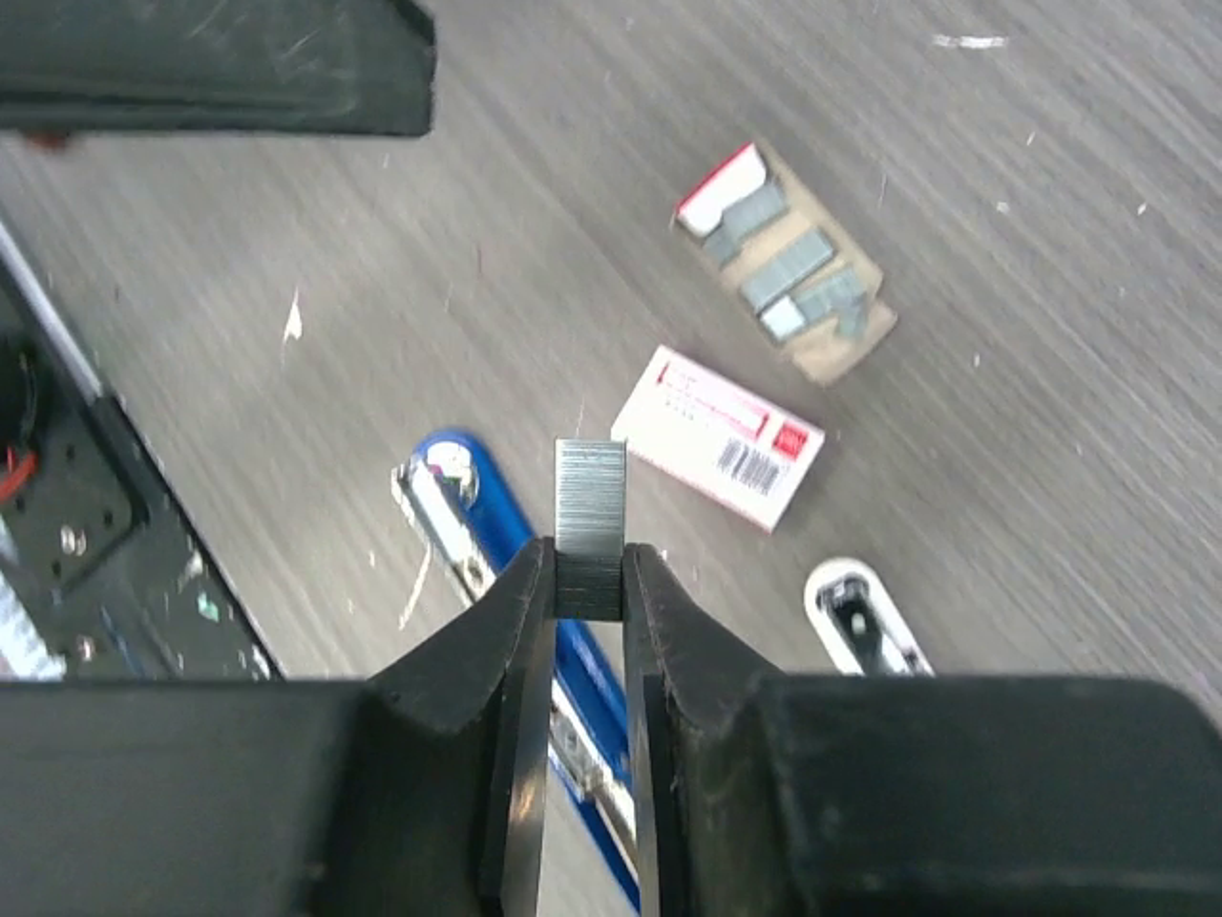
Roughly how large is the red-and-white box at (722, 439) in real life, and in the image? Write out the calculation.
True size ≈ 6.8 cm
Edge pixels: (635, 389), (799, 483)
Size in pixels = √((799 - 635)² + (483 - 389)²) = 189 px
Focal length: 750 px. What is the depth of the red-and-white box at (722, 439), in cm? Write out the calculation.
Distance from the camera = focal length × true size / size in pixels = 750 × 6.8 / 189 = 27.0 cm
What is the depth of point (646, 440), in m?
0.27
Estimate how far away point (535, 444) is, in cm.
30.4
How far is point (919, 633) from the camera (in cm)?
26.3
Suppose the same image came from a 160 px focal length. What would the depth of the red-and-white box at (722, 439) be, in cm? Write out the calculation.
Distance from the camera = focal length × true size / size in pixels = 160 × 6.8 / 189 = 5.8 cm
